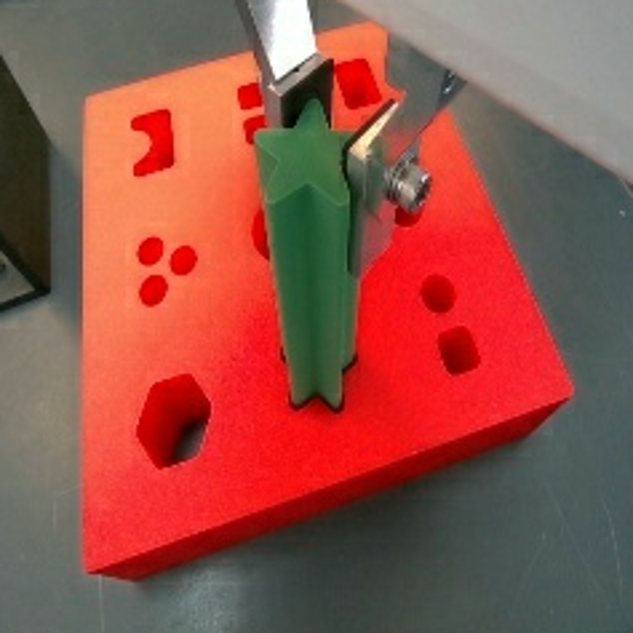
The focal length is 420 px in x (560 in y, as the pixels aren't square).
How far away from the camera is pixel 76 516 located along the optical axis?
0.744 feet

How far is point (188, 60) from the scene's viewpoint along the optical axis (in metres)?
0.363

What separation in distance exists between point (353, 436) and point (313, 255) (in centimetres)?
8.0

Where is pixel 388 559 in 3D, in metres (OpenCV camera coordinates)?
(0.037, 0.095, 0.217)

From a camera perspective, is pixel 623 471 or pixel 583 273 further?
pixel 583 273

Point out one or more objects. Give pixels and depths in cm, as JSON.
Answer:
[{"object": "hexagon", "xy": [174, 428], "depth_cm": 23.1}]

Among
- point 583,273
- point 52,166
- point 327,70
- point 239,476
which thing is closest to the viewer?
point 327,70

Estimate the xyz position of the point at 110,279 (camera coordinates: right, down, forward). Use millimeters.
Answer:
(-112, -15, 223)

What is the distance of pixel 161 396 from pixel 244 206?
91 mm

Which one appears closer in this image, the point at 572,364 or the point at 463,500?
the point at 463,500

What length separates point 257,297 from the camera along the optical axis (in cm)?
21.8

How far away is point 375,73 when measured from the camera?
278 millimetres

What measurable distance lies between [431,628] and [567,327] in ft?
0.528

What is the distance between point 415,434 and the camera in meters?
0.192

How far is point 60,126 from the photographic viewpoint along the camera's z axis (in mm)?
336

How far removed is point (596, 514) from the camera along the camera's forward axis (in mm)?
224

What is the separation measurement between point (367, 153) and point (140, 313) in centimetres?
15.0

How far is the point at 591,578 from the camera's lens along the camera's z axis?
0.213 metres
